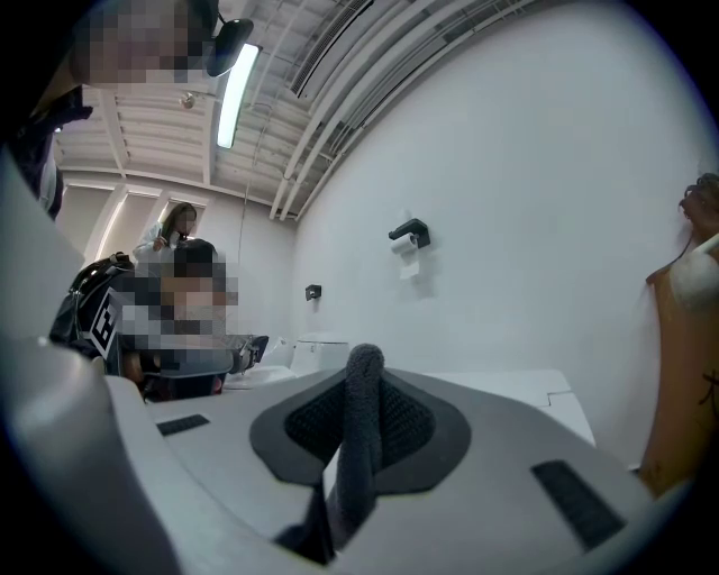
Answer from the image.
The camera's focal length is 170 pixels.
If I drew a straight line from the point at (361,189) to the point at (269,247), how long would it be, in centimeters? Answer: That's roughly 188.4 centimeters.
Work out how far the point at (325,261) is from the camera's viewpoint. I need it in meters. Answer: It's about 1.619 meters away.
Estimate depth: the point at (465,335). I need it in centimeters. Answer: 55.3 centimeters.
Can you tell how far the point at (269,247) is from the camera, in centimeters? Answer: 245.9 centimeters from the camera.
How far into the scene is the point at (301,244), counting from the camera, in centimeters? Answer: That's 236.9 centimeters.
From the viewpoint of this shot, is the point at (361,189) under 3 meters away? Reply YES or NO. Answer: YES
